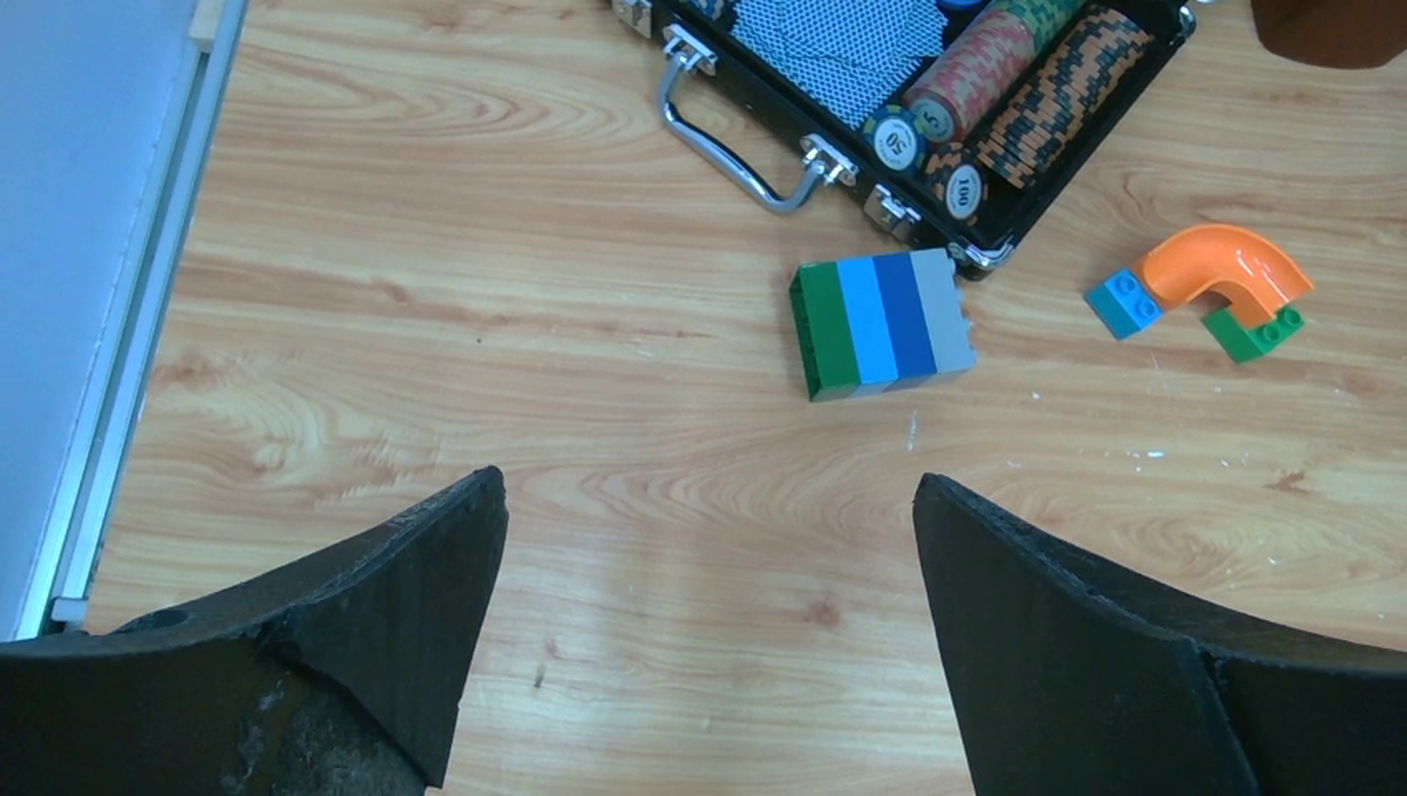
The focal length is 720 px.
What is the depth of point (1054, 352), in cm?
38.7
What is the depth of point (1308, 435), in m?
0.385
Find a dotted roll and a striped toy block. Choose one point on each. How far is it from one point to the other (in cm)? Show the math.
Dotted roll: at (1105, 42), depth: about 38.3 cm
Striped toy block: at (876, 305), depth: about 35.3 cm
Difference in the image plane: about 19.7 cm
Depth difference = 38.3 - 35.3 = 3.0 cm
Distance = sqrt(difference in the image plane^2 + depth difference^2) = sqrt(19.7^2 + 3.0^2) = 19.9 cm
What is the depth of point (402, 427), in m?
0.357
